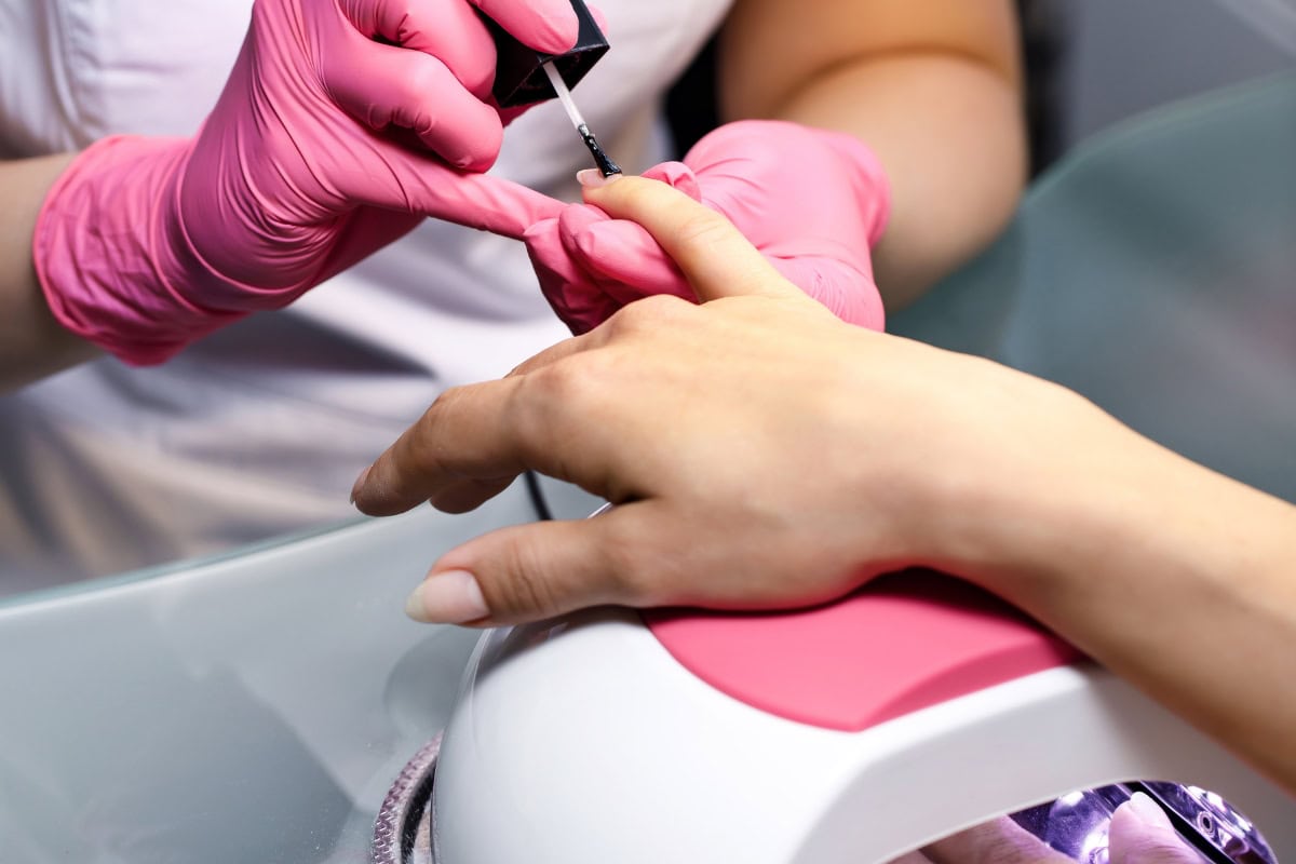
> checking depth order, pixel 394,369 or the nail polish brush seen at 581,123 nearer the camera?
the nail polish brush seen at 581,123
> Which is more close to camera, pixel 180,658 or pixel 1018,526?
pixel 1018,526
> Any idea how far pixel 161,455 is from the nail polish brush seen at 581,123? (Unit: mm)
200 millimetres
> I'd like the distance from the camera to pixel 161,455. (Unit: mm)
561 millimetres
